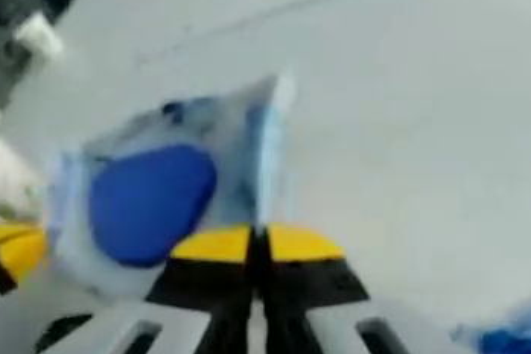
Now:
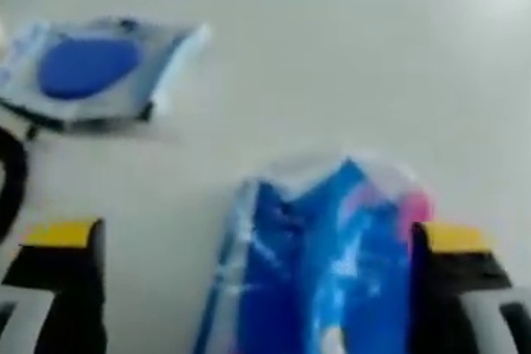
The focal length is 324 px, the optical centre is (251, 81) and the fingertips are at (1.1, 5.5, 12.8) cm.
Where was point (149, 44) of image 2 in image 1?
[218, 140]
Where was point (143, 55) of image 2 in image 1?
[217, 161]
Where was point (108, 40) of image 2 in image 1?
[160, 148]
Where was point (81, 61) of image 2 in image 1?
[141, 195]
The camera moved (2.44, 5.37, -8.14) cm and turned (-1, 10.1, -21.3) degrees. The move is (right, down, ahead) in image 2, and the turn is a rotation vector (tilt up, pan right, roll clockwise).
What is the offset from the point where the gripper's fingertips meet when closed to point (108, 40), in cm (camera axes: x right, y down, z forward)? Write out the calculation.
Same point in image 1: (160, 148)
Lens distortion: too large to triangulate
Depth ~ 27.4 cm
Right of the camera ~ -13.0 cm
Down from the camera ~ -3.8 cm
From the fingertips = (right, down, depth) - fingertips = (-13.0, -3.8, 27.4) - (1.1, 5.5, 12.8) = (-14.1, -9.3, 14.6) cm
Is that point where the fingertips would close? no
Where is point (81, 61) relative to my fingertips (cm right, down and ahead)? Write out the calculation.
Same point in image 1: (141, 195)
Lens distortion: too large to triangulate
Depth ~ 25.5 cm
Right of the camera ~ -14.9 cm
Down from the camera ~ -1.7 cm
From the fingertips = (right, down, depth) - fingertips = (-14.9, -1.7, 25.5) - (1.1, 5.5, 12.8) = (-16.0, -7.2, 12.7) cm
Is that point where the fingertips would close? no
